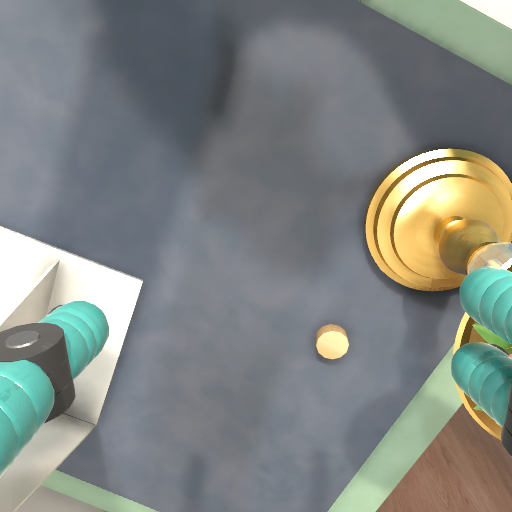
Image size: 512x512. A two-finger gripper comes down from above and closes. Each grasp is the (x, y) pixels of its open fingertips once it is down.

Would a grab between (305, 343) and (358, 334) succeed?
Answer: Yes

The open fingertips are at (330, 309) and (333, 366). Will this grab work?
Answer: Yes

